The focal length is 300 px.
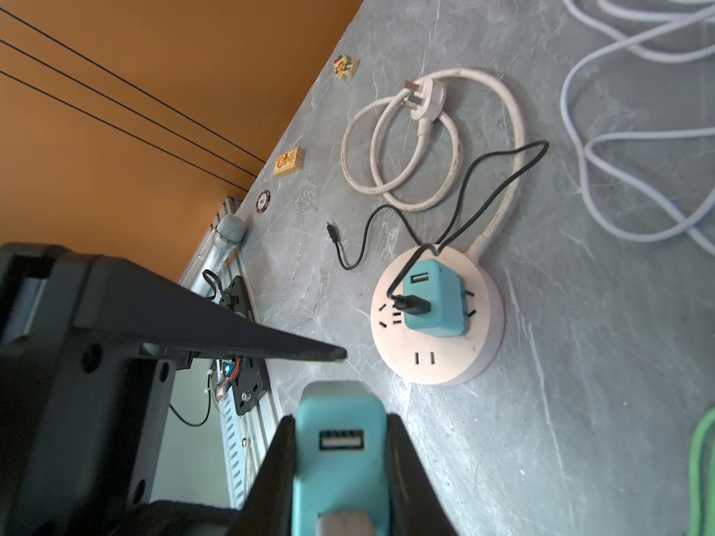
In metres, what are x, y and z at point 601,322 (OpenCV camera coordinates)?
(0.146, 0.031, 0.190)

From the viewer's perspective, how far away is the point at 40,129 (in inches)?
16.96

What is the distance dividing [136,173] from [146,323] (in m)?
0.591

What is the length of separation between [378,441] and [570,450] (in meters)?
0.167

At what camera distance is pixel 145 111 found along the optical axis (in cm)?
47.4

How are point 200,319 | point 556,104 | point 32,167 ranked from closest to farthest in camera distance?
point 200,319 < point 556,104 < point 32,167

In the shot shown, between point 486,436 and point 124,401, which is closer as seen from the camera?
point 124,401

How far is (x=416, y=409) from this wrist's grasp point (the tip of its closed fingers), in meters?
0.177

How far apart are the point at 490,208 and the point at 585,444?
0.516ft

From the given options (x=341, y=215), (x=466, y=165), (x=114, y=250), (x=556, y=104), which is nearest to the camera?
(x=556, y=104)

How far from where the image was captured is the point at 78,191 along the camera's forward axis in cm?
50.6

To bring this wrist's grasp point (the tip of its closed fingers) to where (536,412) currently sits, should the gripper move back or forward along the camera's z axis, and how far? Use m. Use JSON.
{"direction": "forward", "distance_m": 0.105}

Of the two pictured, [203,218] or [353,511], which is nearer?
[353,511]

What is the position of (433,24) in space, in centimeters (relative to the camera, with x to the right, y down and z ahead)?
(8.6, -26.2, 34.3)

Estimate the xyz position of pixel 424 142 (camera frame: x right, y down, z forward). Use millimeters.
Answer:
(65, -116, 296)

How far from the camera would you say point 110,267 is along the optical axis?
81mm

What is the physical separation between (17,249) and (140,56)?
50.9cm

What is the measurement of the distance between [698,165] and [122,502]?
311 mm

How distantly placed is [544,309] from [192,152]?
594 millimetres

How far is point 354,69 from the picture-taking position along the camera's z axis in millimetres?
421

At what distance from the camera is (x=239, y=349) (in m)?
0.093

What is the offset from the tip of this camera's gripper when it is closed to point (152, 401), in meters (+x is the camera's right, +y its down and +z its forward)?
(-0.074, 0.001, 0.018)

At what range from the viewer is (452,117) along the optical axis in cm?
29.5

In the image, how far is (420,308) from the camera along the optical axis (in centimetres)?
17.6

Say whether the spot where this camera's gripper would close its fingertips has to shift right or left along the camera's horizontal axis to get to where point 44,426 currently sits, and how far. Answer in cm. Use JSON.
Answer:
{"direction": "left", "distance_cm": 6.9}

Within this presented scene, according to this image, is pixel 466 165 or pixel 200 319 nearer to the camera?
pixel 200 319

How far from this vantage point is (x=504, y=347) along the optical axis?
221 mm
